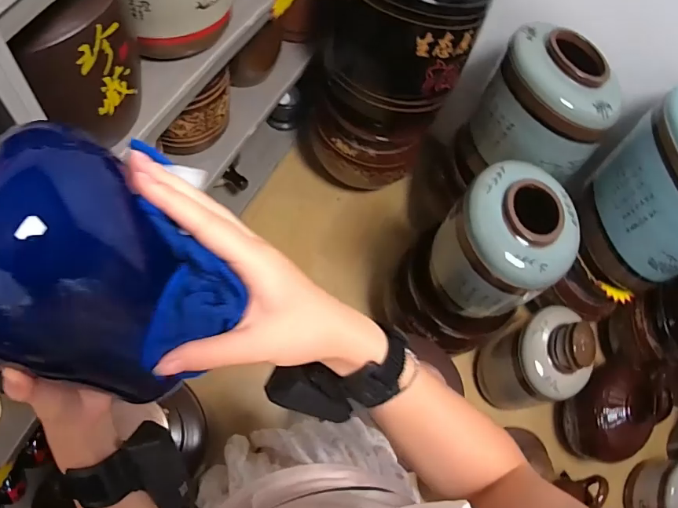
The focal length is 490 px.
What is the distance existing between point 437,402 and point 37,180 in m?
0.285

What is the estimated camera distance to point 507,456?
33.7 cm

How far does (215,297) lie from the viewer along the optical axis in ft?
0.807

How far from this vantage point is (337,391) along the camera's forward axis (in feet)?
1.046

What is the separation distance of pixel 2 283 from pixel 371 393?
22.9 cm

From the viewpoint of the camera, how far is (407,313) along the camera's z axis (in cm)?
127.4

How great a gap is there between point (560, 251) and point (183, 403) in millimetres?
829

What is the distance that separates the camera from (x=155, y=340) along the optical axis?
23.7 cm

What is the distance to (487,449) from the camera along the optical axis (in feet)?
1.093

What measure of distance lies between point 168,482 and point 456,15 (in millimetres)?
1074

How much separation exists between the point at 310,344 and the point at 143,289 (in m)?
0.102

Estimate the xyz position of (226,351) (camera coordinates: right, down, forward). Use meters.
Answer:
(-0.059, 0.053, 0.253)

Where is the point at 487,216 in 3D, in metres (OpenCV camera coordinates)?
(0.289, -0.069, 0.899)

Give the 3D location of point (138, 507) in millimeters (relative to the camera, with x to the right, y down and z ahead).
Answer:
(-141, 193, 303)

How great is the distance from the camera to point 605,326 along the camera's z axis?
1655mm

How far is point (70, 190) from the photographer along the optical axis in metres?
0.221

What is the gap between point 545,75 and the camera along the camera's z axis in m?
0.991
